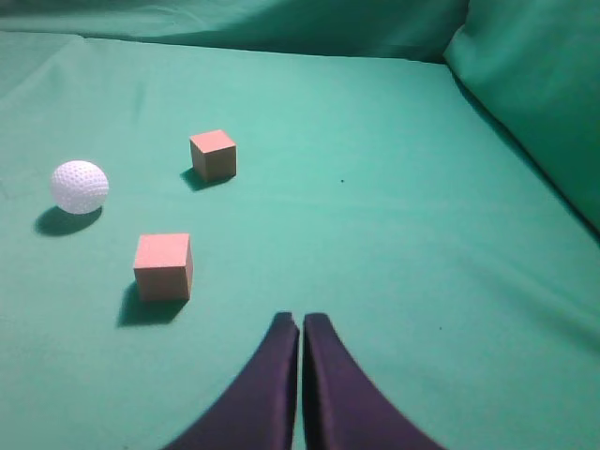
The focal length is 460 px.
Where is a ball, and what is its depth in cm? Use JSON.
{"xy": [79, 187], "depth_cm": 32.3}
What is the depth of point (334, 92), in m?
0.523
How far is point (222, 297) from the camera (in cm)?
28.2
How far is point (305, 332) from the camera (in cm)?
10.2
